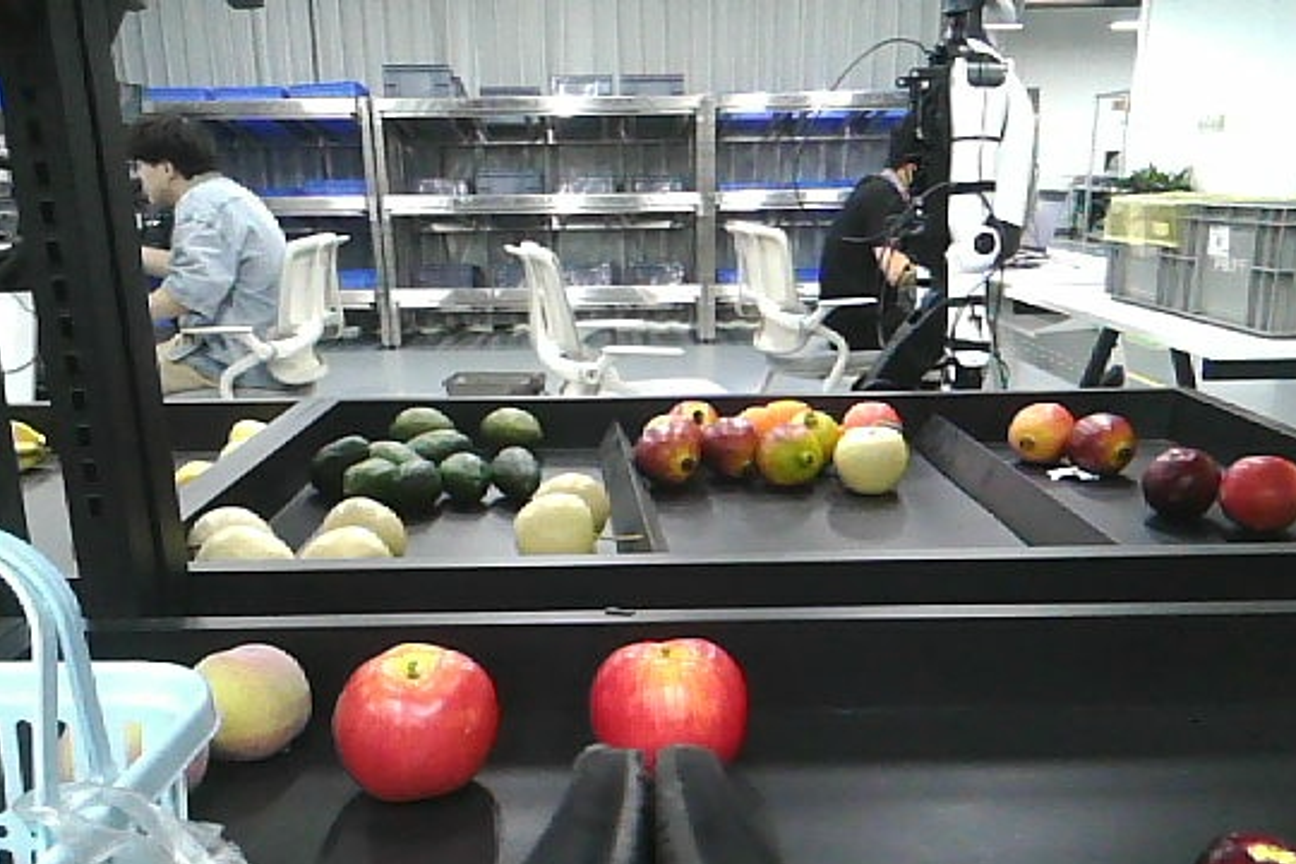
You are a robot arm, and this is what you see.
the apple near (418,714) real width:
97 millimetres.
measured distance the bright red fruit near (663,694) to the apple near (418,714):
143 millimetres.
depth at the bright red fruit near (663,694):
702 millimetres.
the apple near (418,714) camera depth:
688 millimetres.
